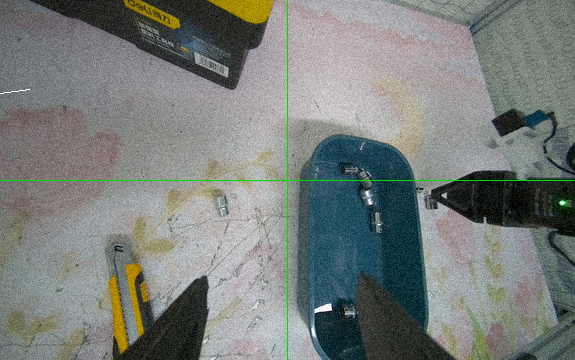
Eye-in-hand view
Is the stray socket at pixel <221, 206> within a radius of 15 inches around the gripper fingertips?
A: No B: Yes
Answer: B
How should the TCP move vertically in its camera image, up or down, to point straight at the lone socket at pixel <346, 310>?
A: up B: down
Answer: B
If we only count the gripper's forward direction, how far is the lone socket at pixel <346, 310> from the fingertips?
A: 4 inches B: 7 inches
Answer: A
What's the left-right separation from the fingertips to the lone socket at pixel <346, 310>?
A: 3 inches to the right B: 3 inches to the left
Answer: A
